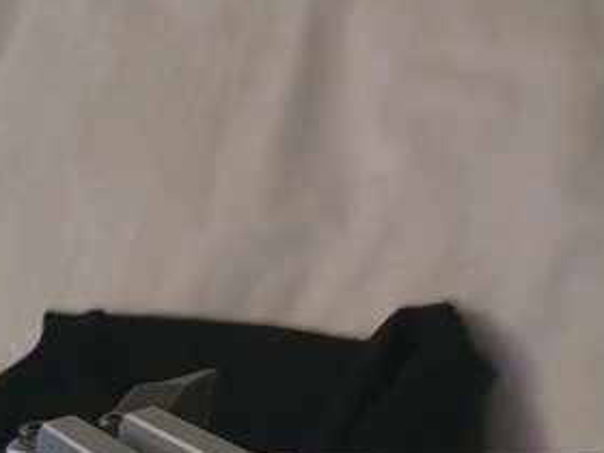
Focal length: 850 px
Q1. Please report the distance between the lens and the black sleeve at pixel (x=423, y=348).
A: 17 cm
B: 49 cm
C: 10 cm
D: 29 cm
A1. D

Q2. How far is the spot at (x=404, y=208) from me, looking through this camera?
A: 34 cm
B: 65 cm
A2. A

Q3. What's the distance to the spot at (x=600, y=173) from the camera position?
A: 6 cm
B: 13 cm
C: 3 cm
D: 29 cm
A3. D

Q4. I'd like the distance from the camera to the spot at (x=14, y=339).
A: 23 cm
B: 41 cm
A4. B

